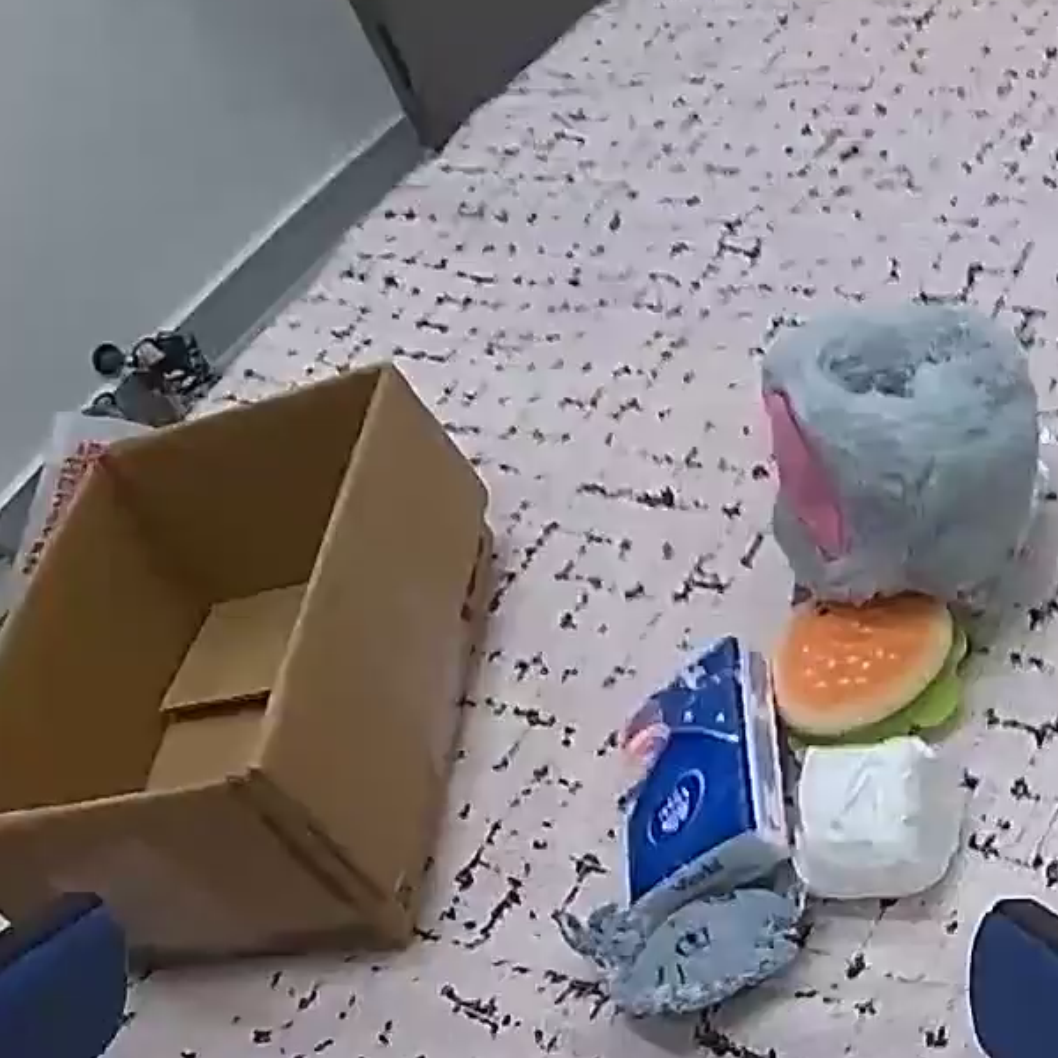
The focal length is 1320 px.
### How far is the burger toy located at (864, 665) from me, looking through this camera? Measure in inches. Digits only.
14.4

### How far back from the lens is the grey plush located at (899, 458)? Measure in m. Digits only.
0.344

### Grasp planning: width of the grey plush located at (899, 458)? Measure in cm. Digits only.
7.7

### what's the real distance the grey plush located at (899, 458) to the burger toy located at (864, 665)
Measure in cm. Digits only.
6.1

